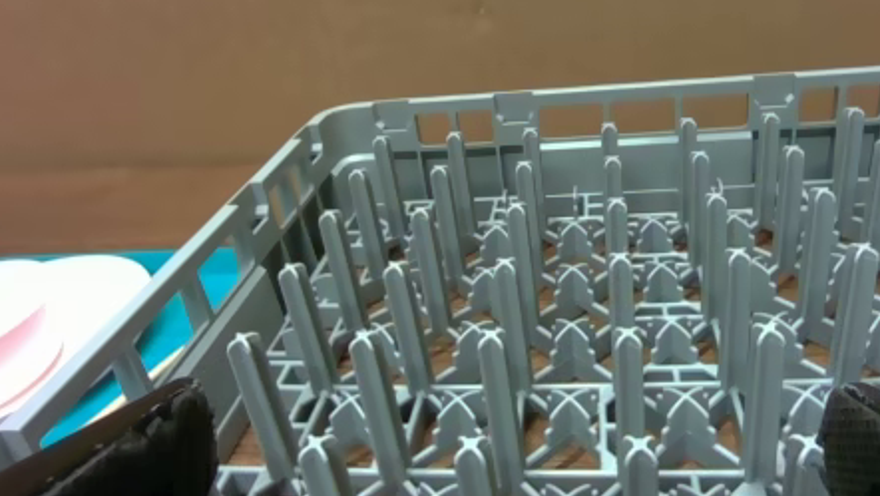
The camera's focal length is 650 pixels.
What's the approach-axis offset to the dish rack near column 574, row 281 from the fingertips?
Approx. 25.3 cm.
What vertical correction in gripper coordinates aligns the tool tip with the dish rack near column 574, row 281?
Shift 14.4 cm down.
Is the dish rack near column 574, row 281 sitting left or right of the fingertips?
The dish rack near column 574, row 281? right.
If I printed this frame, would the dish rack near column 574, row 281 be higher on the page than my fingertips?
Yes.
